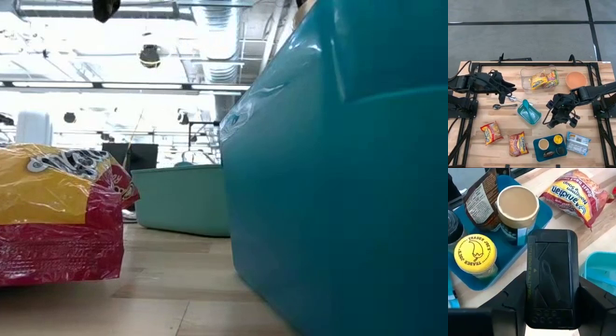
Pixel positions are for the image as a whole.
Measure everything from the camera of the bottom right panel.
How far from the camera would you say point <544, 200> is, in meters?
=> 0.351m
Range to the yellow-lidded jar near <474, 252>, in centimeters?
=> 18.2cm
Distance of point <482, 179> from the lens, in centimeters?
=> 21.4cm
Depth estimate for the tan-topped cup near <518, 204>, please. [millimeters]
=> 211mm
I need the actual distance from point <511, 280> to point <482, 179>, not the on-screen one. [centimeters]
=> 17.4cm
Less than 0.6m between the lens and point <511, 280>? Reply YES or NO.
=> YES
